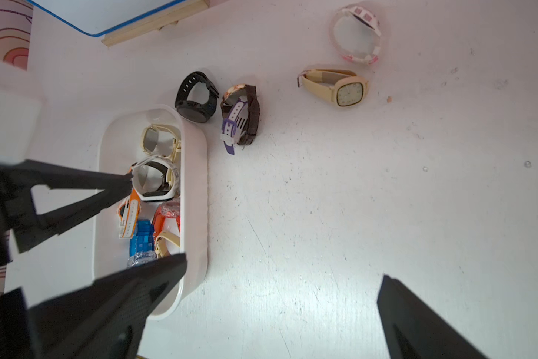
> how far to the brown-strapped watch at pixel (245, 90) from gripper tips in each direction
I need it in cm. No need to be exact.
3 to the left / 1 up / 25 forward
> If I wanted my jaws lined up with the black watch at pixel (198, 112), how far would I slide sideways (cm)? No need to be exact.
10 to the left
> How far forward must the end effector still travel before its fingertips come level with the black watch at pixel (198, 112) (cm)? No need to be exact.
27
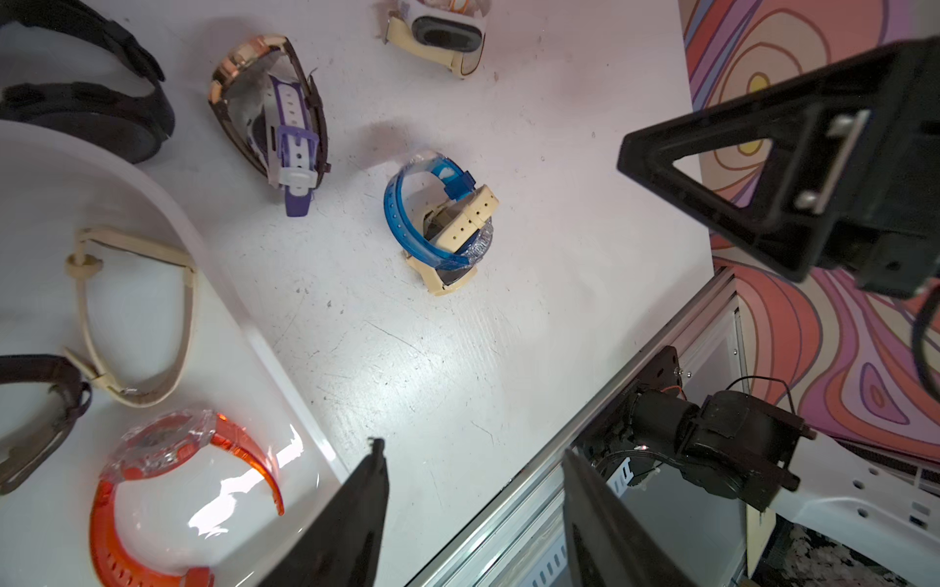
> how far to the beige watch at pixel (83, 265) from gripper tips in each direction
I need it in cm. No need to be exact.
17 to the left / 3 up / 7 forward
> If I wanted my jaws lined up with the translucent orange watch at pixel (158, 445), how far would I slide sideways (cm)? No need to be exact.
15 to the left
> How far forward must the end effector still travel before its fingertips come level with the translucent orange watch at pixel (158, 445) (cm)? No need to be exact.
5
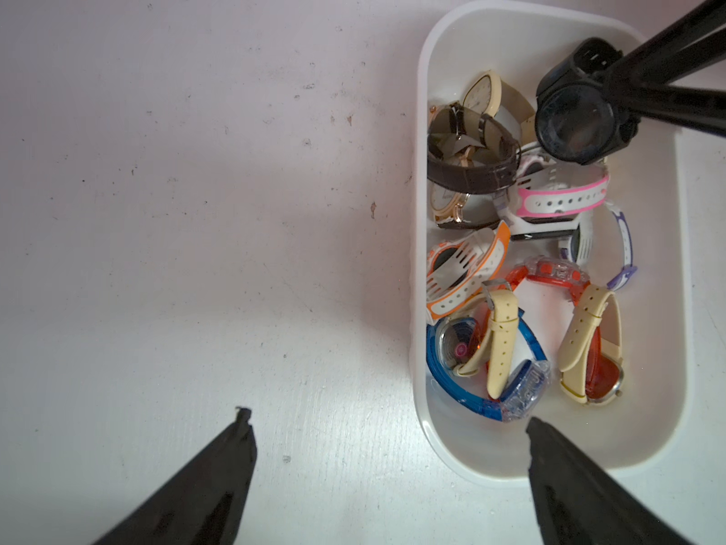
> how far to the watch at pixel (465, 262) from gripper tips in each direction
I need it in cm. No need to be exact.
5 to the right / 0 up / 11 forward
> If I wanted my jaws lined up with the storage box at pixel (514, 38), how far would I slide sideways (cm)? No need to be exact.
8 to the right
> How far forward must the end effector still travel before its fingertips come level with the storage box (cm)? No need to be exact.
17
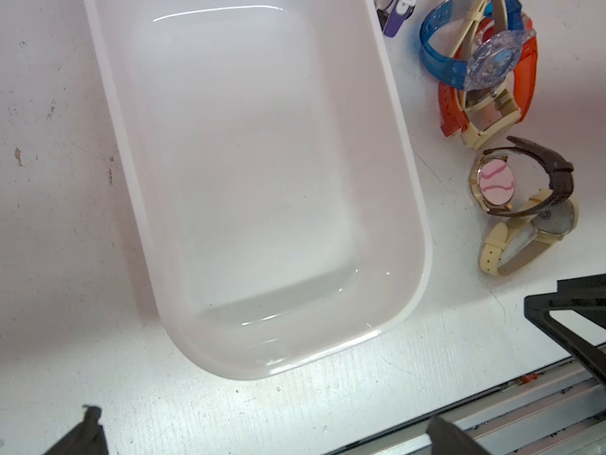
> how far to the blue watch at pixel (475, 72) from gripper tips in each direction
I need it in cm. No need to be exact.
16 to the right / 8 up / 22 forward
